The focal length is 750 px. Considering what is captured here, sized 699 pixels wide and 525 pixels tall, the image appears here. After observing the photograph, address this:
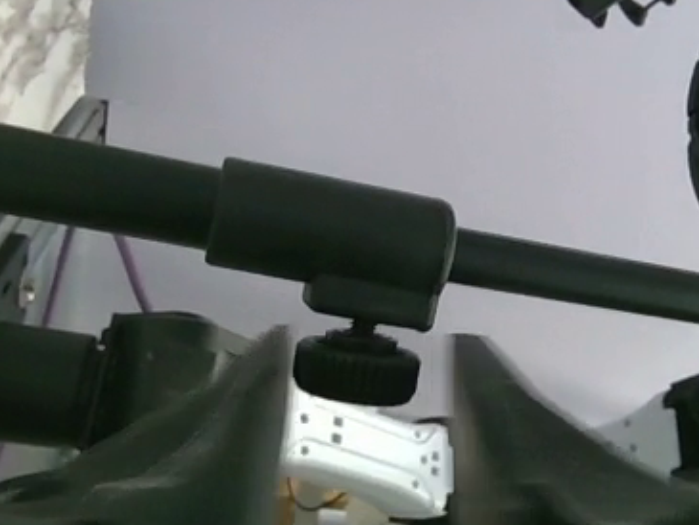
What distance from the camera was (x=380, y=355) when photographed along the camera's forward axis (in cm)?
13.3

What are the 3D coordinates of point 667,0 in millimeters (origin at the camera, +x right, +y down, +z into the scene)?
(155, -127, 352)

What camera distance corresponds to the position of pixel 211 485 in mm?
85

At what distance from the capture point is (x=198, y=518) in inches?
3.09

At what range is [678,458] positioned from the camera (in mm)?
407

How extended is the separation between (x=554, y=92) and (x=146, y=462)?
2.086 feet

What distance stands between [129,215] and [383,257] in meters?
0.042

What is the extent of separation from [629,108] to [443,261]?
61.1 cm

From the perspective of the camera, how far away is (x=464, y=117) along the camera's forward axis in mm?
669

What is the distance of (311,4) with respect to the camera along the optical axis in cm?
61.4

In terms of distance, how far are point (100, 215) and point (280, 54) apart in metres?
0.535

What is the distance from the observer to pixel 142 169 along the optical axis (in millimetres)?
126

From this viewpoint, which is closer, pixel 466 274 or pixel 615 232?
pixel 466 274

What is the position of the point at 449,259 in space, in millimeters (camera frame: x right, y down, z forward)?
(17, -1, 129)

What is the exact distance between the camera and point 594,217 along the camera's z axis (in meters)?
0.727

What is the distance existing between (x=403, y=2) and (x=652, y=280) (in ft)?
1.711

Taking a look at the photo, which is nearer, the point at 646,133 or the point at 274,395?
the point at 274,395

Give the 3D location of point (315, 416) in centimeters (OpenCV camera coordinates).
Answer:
(-2.0, 9.2, 45.0)

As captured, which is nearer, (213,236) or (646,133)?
(213,236)

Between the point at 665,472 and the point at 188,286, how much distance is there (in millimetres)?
480

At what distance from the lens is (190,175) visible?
0.419ft

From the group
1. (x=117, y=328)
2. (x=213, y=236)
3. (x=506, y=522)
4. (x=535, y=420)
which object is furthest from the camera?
(x=117, y=328)

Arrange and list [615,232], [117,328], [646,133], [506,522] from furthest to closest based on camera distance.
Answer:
[615,232] > [646,133] > [117,328] > [506,522]
